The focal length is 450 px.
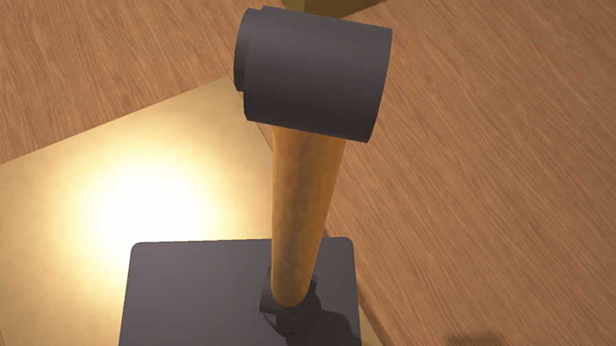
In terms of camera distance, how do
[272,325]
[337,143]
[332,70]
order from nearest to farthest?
[332,70], [337,143], [272,325]

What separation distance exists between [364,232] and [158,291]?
0.969 m

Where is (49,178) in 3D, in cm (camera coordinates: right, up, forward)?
(-53.4, -1.1, 91.9)

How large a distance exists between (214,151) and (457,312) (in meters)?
1.088

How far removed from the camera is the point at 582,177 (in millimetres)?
1818

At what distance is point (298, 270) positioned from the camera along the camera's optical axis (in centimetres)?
54.9

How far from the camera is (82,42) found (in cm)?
196.5

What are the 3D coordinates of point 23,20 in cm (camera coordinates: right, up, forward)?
(-127.7, 68.7, 200.0)

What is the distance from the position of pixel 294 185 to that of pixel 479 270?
1.460 m

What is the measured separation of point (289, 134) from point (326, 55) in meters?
0.072

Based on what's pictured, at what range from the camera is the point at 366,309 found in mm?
1553

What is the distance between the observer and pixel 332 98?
264mm

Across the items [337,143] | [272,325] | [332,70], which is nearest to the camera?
[332,70]

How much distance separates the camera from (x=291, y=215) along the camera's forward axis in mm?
419

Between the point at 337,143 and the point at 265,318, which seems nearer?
the point at 337,143

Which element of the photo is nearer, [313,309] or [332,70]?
[332,70]

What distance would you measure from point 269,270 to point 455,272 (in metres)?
1.109

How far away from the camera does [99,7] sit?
2053mm

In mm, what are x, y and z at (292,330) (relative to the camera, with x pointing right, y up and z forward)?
(-28, -284, 801)

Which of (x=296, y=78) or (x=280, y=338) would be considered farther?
(x=280, y=338)

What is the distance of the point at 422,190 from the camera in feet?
5.759

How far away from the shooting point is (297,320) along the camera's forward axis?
0.794m

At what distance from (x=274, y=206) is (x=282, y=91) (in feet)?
0.629
